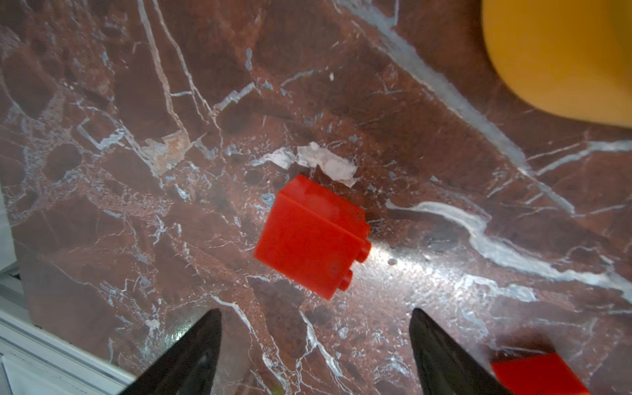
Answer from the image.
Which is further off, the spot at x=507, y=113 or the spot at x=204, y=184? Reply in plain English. In terms of distance to the camera, between the spot at x=507, y=113 and the spot at x=204, y=184 the larger belongs to the spot at x=204, y=184.
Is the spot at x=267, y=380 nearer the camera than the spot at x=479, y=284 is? Nope.
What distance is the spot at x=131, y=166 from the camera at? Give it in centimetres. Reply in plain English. Measured from the camera, the spot at x=131, y=166 is 13.4 centimetres away.
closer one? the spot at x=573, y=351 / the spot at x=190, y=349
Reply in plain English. Comparing the spot at x=573, y=351 and the spot at x=190, y=349, the smaller distance from the camera belongs to the spot at x=190, y=349.
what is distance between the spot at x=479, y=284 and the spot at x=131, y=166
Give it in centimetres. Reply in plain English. The straight-line distance between the spot at x=479, y=284 and the spot at x=131, y=166 is 20.5 centimetres.
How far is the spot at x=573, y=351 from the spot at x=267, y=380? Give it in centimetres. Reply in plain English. Going straight from the spot at x=573, y=351 to the spot at x=267, y=380 covers 18.6 centimetres.
